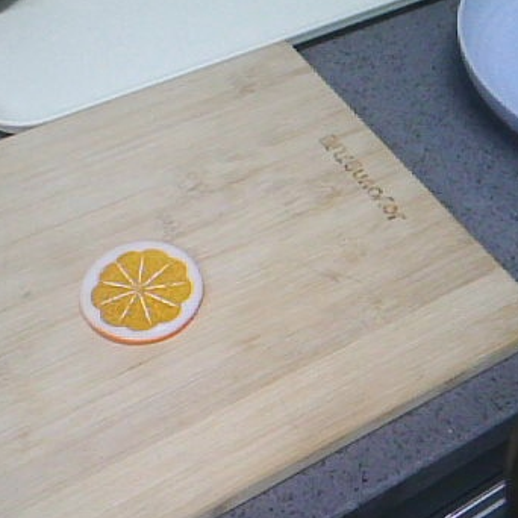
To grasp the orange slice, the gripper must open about 5.6 centimeters.
